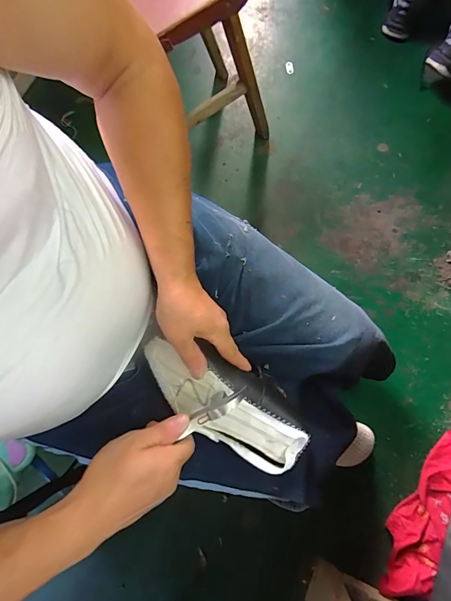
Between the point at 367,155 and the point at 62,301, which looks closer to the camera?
the point at 62,301

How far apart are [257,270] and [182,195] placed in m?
0.14

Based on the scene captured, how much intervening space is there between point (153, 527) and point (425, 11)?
1.66 meters

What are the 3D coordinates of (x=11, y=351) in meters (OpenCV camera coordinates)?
(-0.160, 0.038, 0.268)

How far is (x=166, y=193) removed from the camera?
349 mm

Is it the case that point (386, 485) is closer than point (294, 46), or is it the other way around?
point (386, 485)

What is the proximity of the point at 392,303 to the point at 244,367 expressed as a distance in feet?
2.35

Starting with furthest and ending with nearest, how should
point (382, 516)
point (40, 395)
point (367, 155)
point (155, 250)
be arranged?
point (367, 155), point (382, 516), point (155, 250), point (40, 395)

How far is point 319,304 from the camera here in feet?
1.47

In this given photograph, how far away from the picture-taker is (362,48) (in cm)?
117.9

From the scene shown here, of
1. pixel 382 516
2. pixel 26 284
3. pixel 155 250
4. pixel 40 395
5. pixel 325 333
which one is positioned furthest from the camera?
pixel 382 516

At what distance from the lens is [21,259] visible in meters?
0.26

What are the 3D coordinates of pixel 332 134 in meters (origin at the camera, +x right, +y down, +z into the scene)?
(0.369, -0.565, 1.116)

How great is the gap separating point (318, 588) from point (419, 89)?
149.4 cm

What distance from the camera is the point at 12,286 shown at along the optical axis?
26.3cm

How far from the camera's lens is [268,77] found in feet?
3.74

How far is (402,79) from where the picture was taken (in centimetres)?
112.0

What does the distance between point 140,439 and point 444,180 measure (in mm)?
1155

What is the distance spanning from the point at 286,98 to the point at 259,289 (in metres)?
1.00

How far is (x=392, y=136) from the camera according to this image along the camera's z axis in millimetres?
1082

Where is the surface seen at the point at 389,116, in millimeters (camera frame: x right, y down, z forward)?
(565, -631, 1111)

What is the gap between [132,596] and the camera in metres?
0.92

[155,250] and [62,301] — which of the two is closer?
[62,301]
